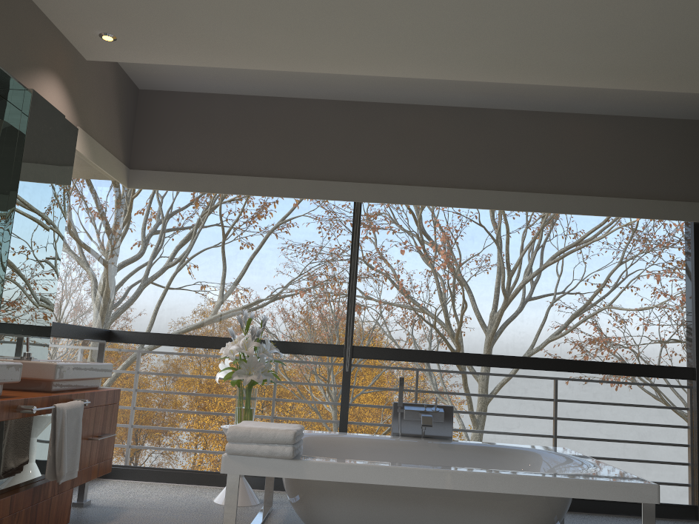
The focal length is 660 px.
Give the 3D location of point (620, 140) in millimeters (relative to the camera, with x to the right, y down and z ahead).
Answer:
(2112, -942, 5098)

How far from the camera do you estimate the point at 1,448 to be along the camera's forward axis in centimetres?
275

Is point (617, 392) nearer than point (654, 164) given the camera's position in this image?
No

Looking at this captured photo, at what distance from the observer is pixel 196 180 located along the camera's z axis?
511 cm

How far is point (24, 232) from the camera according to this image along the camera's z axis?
3592 millimetres

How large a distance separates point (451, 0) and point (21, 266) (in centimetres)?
268

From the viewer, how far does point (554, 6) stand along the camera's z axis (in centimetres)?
330

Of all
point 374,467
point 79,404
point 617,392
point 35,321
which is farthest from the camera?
point 617,392

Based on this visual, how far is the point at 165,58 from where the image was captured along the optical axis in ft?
13.7

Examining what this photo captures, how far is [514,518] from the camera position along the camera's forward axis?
124 inches

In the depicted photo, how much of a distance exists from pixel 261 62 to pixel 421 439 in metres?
2.58

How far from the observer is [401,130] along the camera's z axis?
16.9ft

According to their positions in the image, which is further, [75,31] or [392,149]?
[392,149]

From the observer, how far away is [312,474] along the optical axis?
2.94m

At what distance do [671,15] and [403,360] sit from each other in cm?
282

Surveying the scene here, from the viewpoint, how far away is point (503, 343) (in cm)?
660

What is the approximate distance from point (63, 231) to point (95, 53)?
1.15 m

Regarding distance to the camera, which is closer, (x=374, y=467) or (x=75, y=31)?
(x=374, y=467)

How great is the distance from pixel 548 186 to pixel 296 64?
2185mm

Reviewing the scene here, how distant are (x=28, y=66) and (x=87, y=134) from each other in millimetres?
786

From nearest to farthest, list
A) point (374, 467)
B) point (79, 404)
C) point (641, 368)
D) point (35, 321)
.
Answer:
point (374, 467), point (79, 404), point (35, 321), point (641, 368)

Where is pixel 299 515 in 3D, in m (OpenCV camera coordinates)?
(-0.26, 1.31, 3.38)

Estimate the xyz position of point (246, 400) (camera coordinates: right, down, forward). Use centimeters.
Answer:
(-68, 92, 437)
